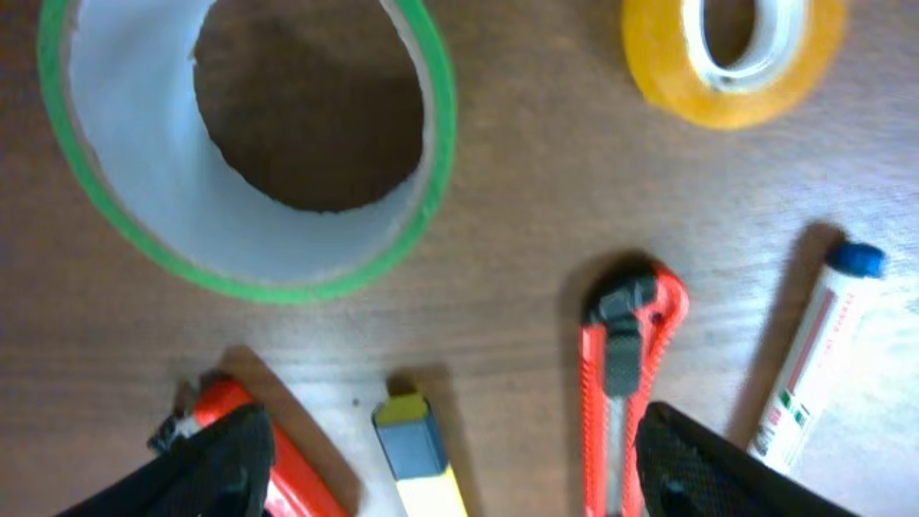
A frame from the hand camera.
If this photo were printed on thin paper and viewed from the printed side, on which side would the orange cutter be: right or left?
right

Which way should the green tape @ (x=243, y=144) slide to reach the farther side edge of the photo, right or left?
right

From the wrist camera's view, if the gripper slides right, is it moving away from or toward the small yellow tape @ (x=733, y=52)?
toward

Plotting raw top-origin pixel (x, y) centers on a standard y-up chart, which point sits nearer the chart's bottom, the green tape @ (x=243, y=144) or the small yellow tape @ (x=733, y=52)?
the small yellow tape

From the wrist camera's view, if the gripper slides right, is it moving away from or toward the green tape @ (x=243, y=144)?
away from

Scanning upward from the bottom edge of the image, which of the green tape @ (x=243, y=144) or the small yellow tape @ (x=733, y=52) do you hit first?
the green tape

